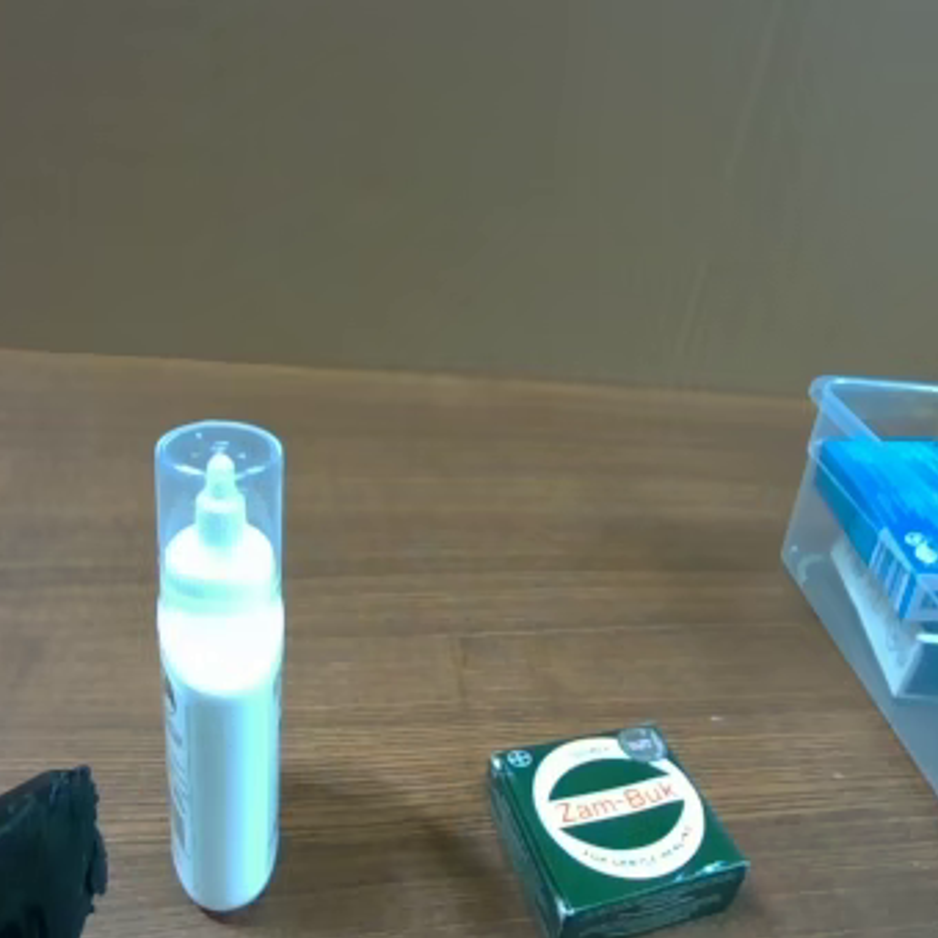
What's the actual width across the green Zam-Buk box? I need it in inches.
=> I'd say 2.6 inches.
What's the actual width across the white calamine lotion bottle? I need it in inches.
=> I'd say 1.1 inches.
